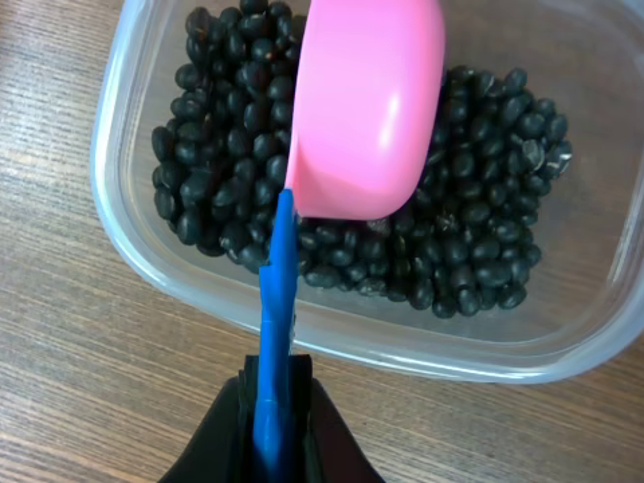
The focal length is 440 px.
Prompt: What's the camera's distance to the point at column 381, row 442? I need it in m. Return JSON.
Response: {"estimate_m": 0.197}

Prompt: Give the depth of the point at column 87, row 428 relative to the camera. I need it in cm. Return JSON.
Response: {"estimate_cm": 18.8}

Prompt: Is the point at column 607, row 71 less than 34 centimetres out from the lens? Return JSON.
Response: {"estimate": true}

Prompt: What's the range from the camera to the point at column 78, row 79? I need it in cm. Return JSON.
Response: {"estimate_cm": 18.4}

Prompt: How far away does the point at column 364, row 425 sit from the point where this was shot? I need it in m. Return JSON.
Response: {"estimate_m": 0.196}

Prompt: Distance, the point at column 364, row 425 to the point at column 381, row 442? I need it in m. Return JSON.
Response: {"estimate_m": 0.011}

